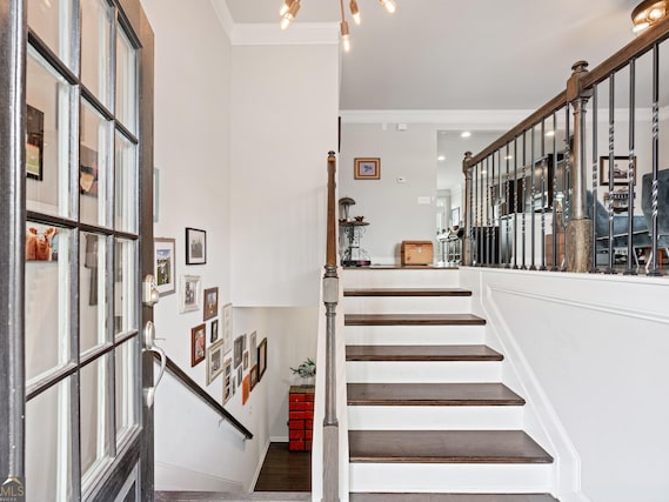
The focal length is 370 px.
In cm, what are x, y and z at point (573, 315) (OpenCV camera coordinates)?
(107, 29, 167)

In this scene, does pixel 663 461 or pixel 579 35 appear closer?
pixel 663 461

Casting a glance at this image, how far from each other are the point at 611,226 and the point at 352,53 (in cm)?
354

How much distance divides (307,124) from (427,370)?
2.54 metres

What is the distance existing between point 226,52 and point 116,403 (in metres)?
3.36

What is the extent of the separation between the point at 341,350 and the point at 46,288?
1.60 m

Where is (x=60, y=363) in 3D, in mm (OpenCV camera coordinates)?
(-541, 223, 714)

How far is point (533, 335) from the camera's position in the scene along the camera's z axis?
2.00 m

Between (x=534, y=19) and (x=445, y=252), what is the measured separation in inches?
244

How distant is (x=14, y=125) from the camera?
20.8 inches

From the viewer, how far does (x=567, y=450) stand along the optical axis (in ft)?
5.52

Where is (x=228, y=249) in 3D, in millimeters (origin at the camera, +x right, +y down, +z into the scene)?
(-1013, -11, 3491)

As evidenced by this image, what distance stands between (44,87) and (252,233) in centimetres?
293

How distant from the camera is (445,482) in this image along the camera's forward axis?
1.74 meters

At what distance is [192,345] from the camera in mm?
2456

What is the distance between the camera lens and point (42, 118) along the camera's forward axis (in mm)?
679

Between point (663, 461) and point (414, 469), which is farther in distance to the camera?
point (414, 469)

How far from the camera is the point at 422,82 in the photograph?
508cm

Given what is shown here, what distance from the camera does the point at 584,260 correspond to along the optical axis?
67.1 inches

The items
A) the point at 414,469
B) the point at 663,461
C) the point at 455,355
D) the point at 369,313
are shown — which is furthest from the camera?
the point at 369,313

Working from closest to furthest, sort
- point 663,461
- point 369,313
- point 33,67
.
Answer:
1. point 33,67
2. point 663,461
3. point 369,313

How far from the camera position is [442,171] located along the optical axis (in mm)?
10042

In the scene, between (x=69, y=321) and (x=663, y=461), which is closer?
(x=69, y=321)
